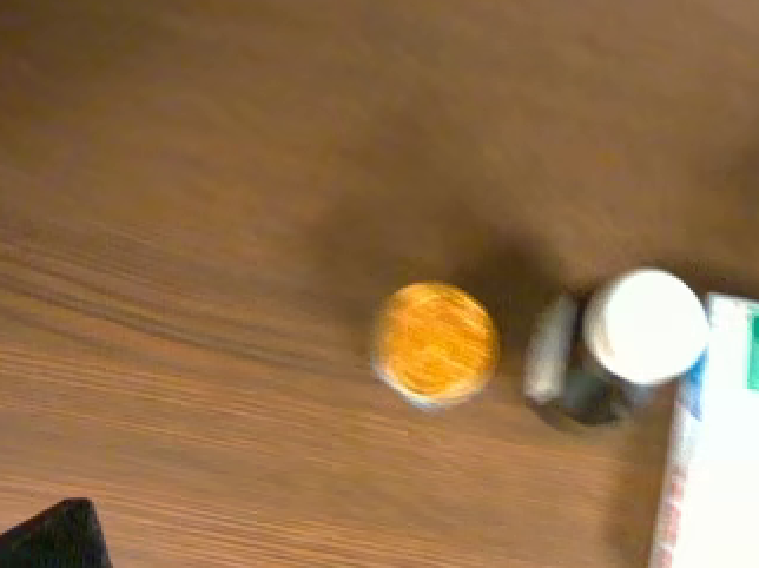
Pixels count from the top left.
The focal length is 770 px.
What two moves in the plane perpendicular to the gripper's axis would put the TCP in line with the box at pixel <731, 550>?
9.2 cm right, 14.7 cm down
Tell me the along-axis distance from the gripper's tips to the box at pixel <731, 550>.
~13.8 cm
